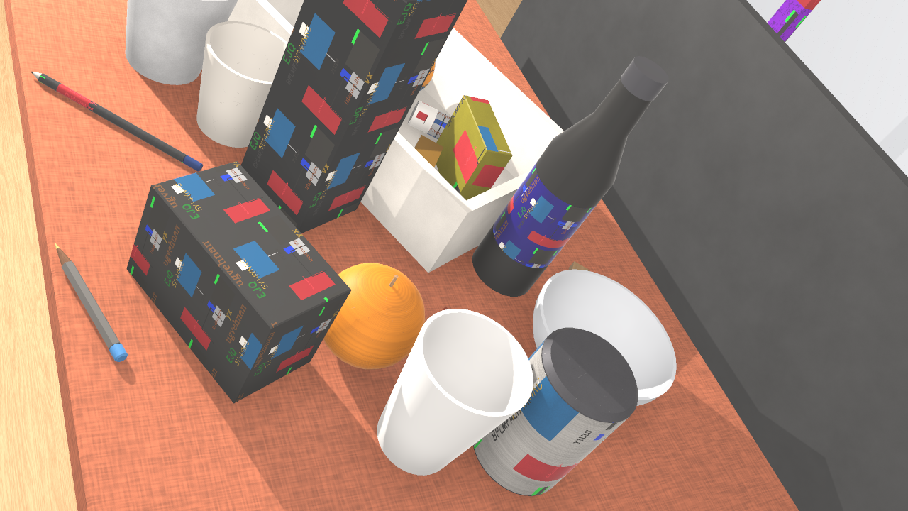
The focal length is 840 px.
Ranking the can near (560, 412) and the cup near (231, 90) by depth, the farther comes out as the cup.
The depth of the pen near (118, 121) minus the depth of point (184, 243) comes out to 14 cm.
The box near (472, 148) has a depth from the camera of 75 cm.
